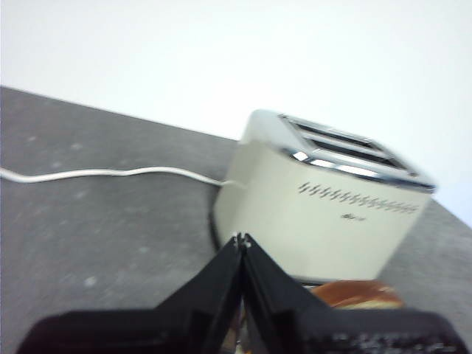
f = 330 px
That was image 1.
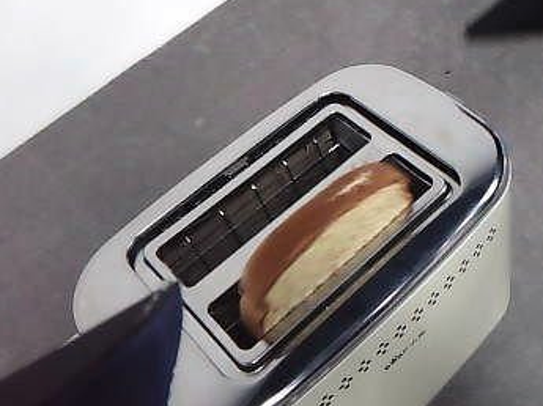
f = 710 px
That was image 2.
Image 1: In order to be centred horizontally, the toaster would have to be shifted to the left.
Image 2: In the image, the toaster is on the right.
